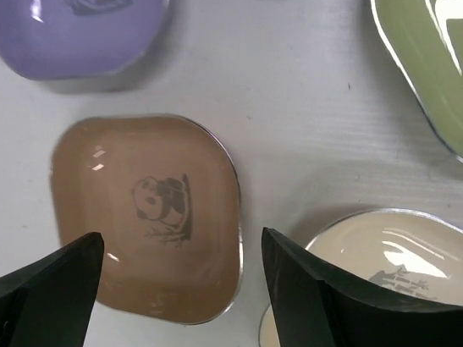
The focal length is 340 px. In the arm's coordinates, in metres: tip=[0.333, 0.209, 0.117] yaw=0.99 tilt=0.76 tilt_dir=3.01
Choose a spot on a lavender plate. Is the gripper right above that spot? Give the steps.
Lavender plate: at (50, 33)
Where the gripper would land: (233, 198)
Gap right in the image ≈ -0.141 m
Gap up in the image ≈ 0.119 m
Image right, in the arm's axes = (cos(yaw), sin(yaw)) = (cos(0.99), sin(0.99)) = (0.549, 0.836)
Image up, in the arm's axes = (-sin(yaw), cos(yaw)) = (-0.836, 0.549)
Move = gap right × image right + gap up × image up = -0.141 × (0.549, 0.836) + 0.119 × (-0.836, 0.549) = (-0.177, -0.053) m
Target = tip + move = (0.333, 0.209) + (-0.177, -0.053) = (0.156, 0.156) m
Length of the move = √((-0.177)² + (-0.053)²) = 0.185 m
Lined up (within 0.02 m)? 0.185 ≥ 0.02, so no
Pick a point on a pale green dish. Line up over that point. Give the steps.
Pale green dish: at (418, 22)
Where the gripper would land: (233, 198)
Gap right in the image ≈ 0.095 m
Gap up in the image ≈ 0.097 m
Image right, in the arm's axes = (cos(yaw), sin(yaw)) = (cos(0.99), sin(0.99)) = (0.549, 0.836)
Image up, in the arm's axes = (-sin(yaw), cos(yaw)) = (-0.836, 0.549)
Move = gap right × image right + gap up × image up = 0.095 × (0.549, 0.836) + 0.097 × (-0.836, 0.549) = (-0.029, 0.133) m
Target = tip + move = (0.333, 0.209) + (-0.029, 0.133) = (0.304, 0.342) m
Length of the move = √((-0.029)² + 0.133²) = 0.136 m
Lined up to begin with (within 0.02 m)? 0.136 ≥ 0.02, so no
